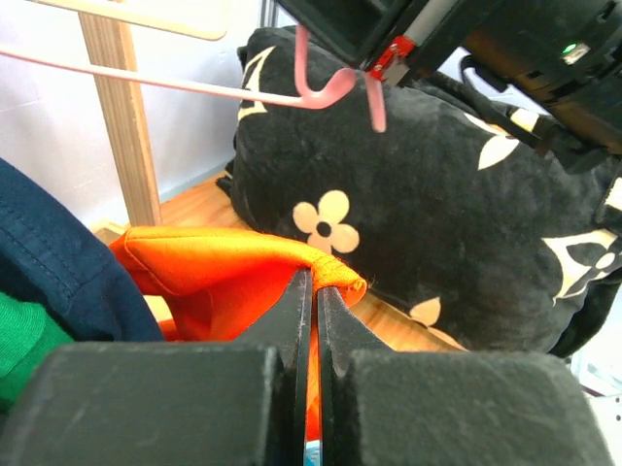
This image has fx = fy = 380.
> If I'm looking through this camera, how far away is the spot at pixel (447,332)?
About 0.564 m.
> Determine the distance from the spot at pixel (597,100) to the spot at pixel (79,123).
About 0.623 m.
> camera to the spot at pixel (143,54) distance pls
About 0.580 m.
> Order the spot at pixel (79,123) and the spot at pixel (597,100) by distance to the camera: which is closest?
The spot at pixel (597,100).
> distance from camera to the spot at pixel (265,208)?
About 0.607 m.
